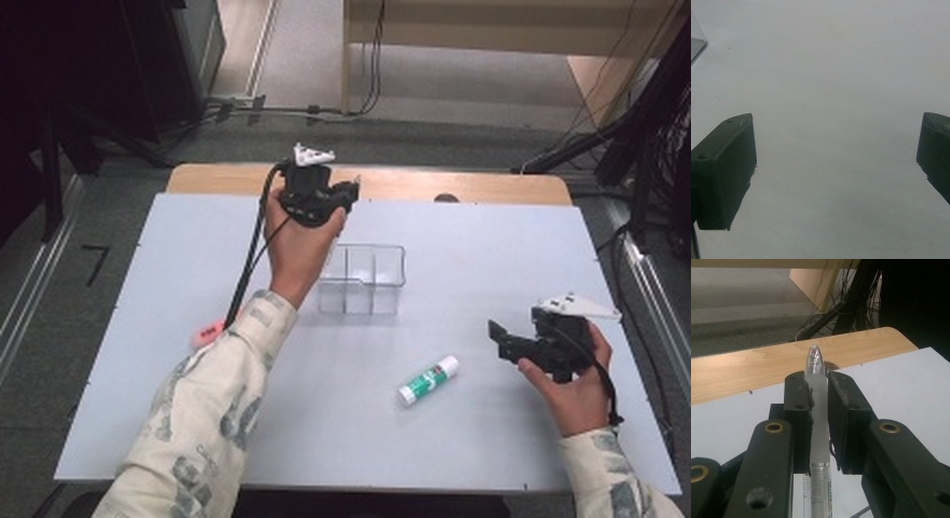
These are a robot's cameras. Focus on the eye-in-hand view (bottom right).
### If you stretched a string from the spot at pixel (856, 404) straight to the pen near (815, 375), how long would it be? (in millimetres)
26 mm

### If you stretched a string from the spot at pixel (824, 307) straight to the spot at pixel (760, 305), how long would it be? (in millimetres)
471 mm

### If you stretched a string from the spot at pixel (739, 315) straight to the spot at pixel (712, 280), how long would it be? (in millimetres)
516 mm

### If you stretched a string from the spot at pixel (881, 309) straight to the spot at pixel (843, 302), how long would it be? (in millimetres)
219 mm

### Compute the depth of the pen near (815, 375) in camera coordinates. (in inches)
4.0 in

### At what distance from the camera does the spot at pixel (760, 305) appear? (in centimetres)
166.3 cm

